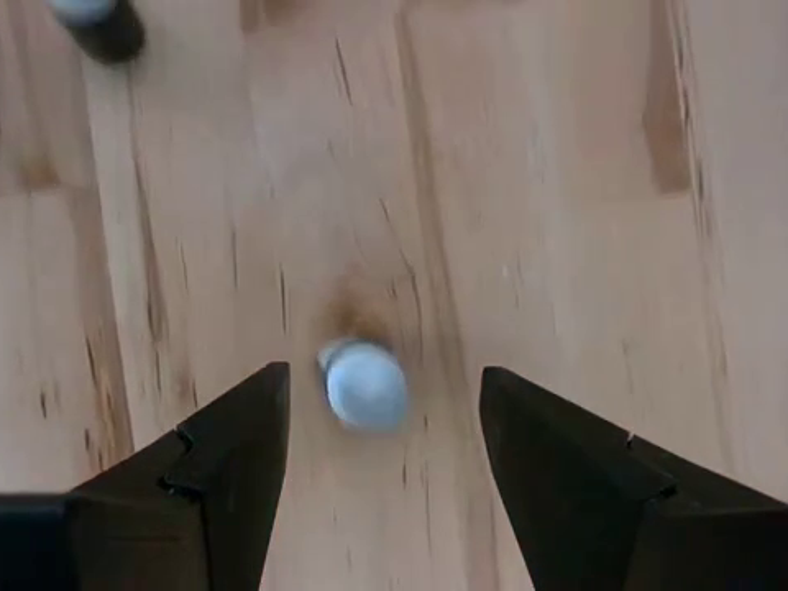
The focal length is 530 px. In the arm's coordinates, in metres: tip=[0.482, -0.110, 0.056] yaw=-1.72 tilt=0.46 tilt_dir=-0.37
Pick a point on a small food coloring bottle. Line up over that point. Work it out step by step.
Small food coloring bottle: pixel (365, 386)
Going straight down, the gripper lands at: (395, 391)
Error right in the picture ≈ -0.006 m
Error up in the picture ≈ 0.001 m
Picture right, in the arm's axes = (cos(yaw), sin(yaw)) = (cos(-1.72), sin(-1.72)) = (-0.149, -0.989)
Picture up, in the arm's axes = (-sin(yaw), cos(yaw)) = (0.989, -0.149)
Move = error right × picture right + error up × picture up = -0.006 × (-0.149, -0.989) + 0.001 × (0.989, -0.149) = (0.002, 0.006) m
Goal = tip + move = (0.482, -0.110) + (0.002, 0.006) = (0.484, -0.104) m
Length of the move = √(0.002² + 0.006²) = 0.006 m
Lined up before moving (within 0.02 m)? 0.006 < 0.02, so yes
